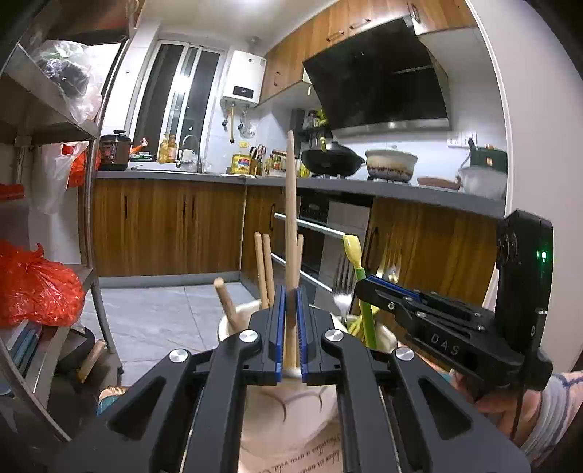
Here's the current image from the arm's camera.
Query: What is the depth value of the cream utensil holder at [288, 404]?
1: 224 mm
2: 102 mm
Result: 2
Query: Which is the closer of the two, the point at [315, 321] or the point at [207, 198]?
1: the point at [315, 321]
2: the point at [207, 198]
Result: 1
Query: The point at [219, 244] is how far from the camera?
1: 3046 mm
2: 1546 mm
Result: 2
Query: quick check: the point at [214, 114] or the point at [356, 72] closer to cam?
1: the point at [356, 72]
2: the point at [214, 114]
Result: 1
